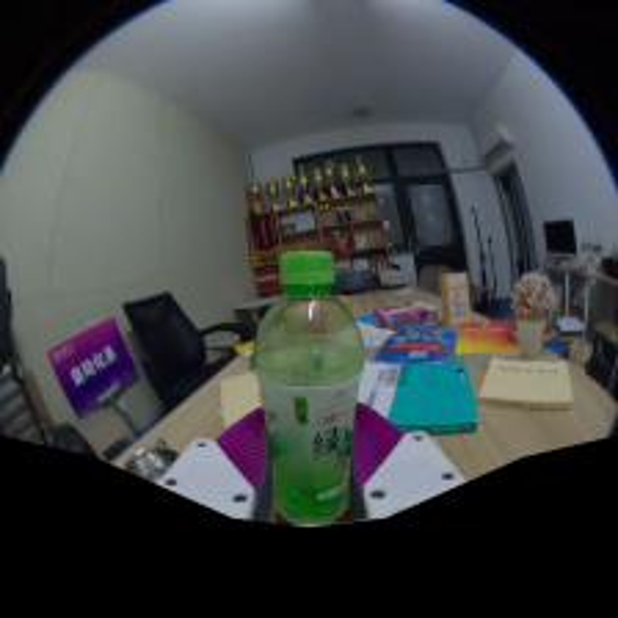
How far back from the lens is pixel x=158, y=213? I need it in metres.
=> Roughly 1.556 m.
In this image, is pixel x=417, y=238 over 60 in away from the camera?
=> Yes.
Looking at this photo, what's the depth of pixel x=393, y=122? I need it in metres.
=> Close to 2.630 m.
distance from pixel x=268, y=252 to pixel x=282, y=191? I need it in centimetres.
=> Around 90.0 cm.
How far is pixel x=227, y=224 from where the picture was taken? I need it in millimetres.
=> About 2660 mm.
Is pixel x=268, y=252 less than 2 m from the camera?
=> No.
